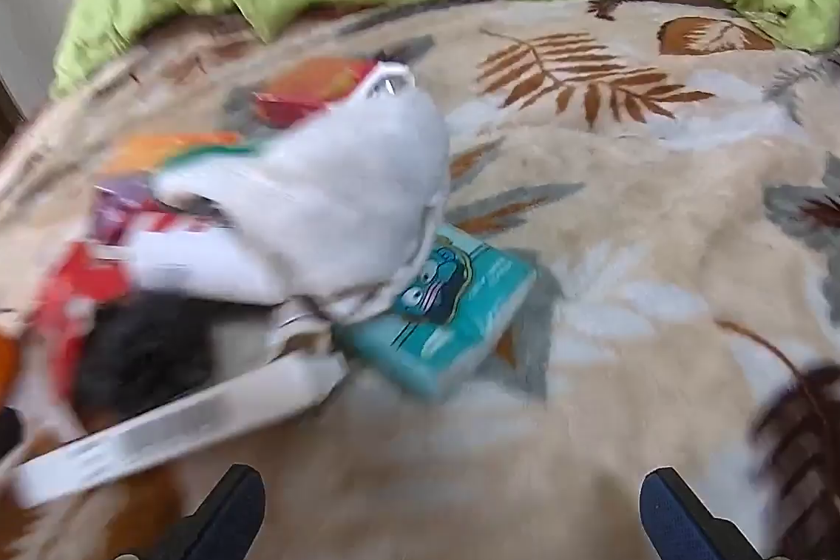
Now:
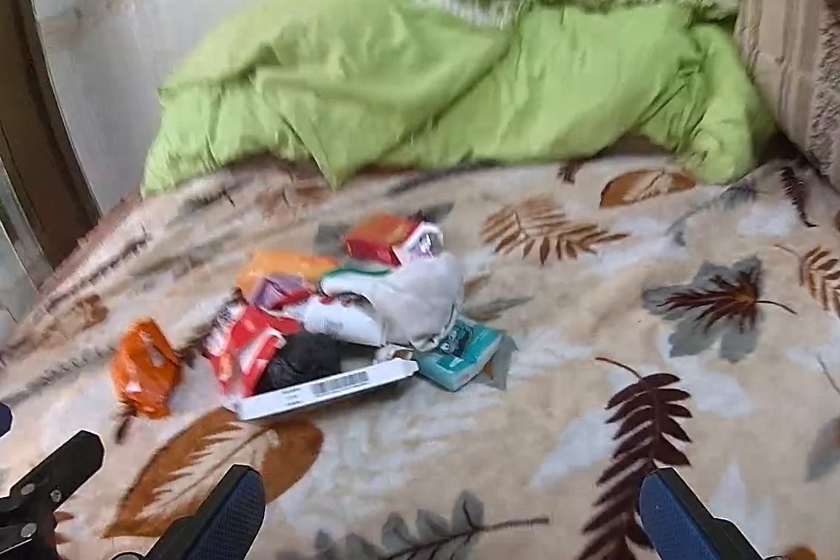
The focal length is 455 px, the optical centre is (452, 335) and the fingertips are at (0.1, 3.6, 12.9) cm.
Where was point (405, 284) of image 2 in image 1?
[304, 164]
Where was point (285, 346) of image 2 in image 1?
[92, 334]
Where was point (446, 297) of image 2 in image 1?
[404, 193]
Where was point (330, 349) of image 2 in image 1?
[177, 324]
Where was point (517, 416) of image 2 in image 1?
[571, 468]
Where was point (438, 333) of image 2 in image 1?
[391, 278]
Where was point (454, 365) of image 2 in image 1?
[432, 352]
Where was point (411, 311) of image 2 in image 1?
[317, 231]
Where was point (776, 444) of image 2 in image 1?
out of view
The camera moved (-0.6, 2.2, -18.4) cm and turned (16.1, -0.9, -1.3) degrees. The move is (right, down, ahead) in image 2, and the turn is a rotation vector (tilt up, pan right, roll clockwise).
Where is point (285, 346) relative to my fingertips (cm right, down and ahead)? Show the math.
In image 1: (92, 334)
Lens distortion: too large to triangulate
Estimated depth ≈ 30.3 cm
Right of the camera ≈ -11.8 cm
Down from the camera ≈ 0.8 cm
Offset = (right, down, depth) - fingertips = (-11.8, 0.8, 30.3) - (0.1, 3.6, 12.9) = (-11.9, -2.8, 17.4) cm
Between the fingers? no
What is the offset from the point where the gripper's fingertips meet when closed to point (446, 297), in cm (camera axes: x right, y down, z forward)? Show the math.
In image 1: (404, 193)
Lens distortion: small
Corrected for the turn = (404, 193) rotated by (-16.1, 0.9, 1.3) degrees = (415, 324)
Disparity in x = 415 - 446 = -31 px
Pixels from centre = 415 - 452 = -37 px
Depth = (focal length × move right - pixels from centre × move ahead) / disparity = (455 × (-0.6) - (-37) × (-18.4)) / (-31) = (-273 - 680.8) / (-31) = -953.8 / (-31) = 30.8 cm
Right of the camera = (x - centre x) × depth / focal length = (446 - 452) × 30.8 / 455 = -0.4 cm
Down from the camera = (y - centre y) × depth / focal length = (297 - 335) × 30.8 / 455 = -2.6 cm
Offset = (right, down, depth) - fingertips = (-0.4, -2.6, 30.8) - (0.1, 3.6, 12.9) = (-0.5, -6.2, 17.9) cm
Between the fingers? no
